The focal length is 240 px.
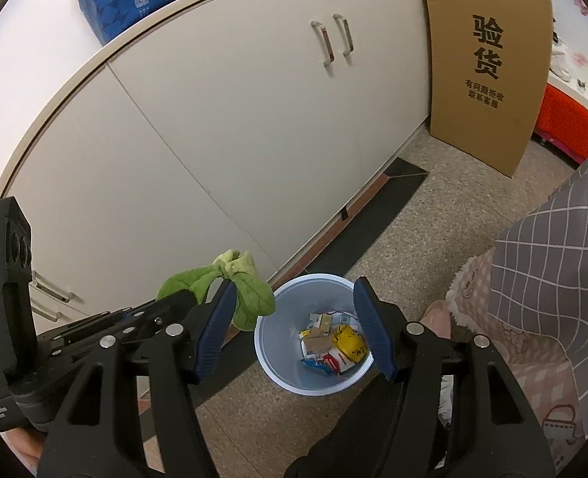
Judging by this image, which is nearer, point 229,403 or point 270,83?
point 270,83

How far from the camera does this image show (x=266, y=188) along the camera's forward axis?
49.9 cm

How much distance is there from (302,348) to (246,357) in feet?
0.69

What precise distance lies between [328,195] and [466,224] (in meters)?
0.49

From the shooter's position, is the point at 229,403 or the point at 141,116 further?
the point at 229,403

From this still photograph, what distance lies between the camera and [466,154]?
76.7cm

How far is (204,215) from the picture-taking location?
0.43 m

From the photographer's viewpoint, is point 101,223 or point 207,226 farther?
point 207,226

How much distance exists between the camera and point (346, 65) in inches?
16.70

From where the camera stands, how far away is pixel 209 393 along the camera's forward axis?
2.177 feet

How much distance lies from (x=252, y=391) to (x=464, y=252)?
0.78 m

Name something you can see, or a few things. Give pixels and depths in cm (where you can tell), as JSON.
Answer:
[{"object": "pink slipper", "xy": [437, 318], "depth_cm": 49.5}, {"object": "flat cardboard box", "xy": [486, 70]}, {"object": "bin", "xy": [262, 356], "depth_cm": 43.0}]

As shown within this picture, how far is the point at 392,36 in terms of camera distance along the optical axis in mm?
439

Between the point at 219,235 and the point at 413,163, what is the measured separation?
769 mm

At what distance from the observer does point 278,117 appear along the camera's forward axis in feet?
1.34

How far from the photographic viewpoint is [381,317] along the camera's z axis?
0.09 meters

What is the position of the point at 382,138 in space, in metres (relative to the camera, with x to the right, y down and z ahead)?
(0.285, -0.318, 0.688)

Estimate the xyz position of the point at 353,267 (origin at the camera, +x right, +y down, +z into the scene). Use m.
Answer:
(0.183, 0.090, 0.730)
